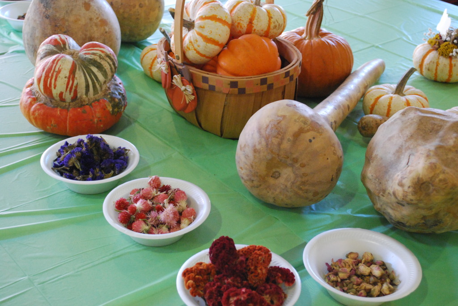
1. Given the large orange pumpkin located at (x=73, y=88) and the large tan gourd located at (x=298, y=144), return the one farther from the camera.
The large orange pumpkin is farther.
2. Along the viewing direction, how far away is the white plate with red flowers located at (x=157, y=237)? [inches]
I'd say 35.1 inches.
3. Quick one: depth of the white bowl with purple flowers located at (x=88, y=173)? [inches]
Approximately 40.0 inches.
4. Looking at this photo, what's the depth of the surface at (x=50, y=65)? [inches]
About 43.0 inches from the camera.
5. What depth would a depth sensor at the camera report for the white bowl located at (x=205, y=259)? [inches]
Around 33.6 inches.
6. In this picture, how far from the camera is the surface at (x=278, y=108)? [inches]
The camera is 37.3 inches from the surface at (x=278, y=108).
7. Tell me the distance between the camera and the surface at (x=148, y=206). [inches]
It's roughly 36.8 inches from the lens.
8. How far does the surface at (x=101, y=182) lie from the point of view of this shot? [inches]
Roughly 38.9 inches.
